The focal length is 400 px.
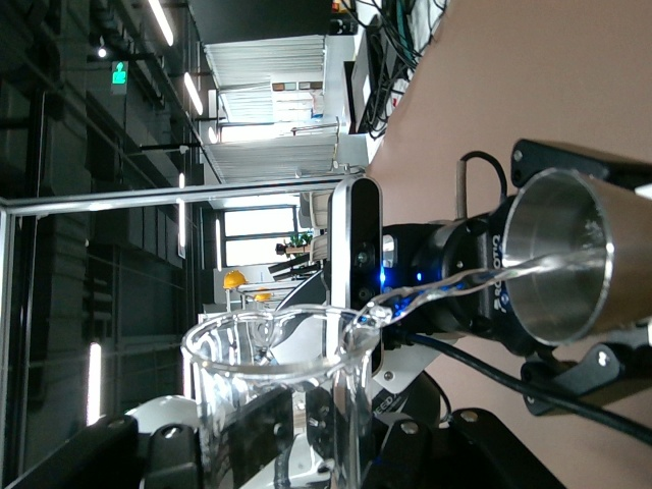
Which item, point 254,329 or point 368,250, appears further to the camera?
point 368,250

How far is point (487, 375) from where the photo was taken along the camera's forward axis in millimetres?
192

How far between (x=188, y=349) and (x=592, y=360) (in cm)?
17.1

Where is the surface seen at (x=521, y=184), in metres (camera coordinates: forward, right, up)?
(0.204, 0.100, 0.032)

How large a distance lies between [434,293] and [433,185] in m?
0.601

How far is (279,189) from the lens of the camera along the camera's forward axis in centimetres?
131.4

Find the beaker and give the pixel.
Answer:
[280, 398]

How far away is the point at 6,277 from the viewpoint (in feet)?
3.934

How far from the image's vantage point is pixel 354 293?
0.208 metres

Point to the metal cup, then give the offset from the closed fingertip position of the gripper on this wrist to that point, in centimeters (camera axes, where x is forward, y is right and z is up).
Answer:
(571, 271), offset (-1.5, 10.3, 5.0)

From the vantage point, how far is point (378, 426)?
0.127 meters

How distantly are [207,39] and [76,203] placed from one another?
668mm

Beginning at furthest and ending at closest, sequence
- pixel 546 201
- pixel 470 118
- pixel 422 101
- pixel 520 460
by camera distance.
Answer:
pixel 422 101
pixel 470 118
pixel 546 201
pixel 520 460

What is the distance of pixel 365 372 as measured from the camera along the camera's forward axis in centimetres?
10.4

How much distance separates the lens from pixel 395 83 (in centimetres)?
93.9

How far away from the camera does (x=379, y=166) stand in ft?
3.733

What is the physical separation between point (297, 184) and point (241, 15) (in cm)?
53.8

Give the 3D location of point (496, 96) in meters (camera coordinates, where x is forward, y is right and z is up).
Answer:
(0.494, 0.212, 0.189)

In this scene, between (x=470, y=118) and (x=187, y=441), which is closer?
(x=187, y=441)
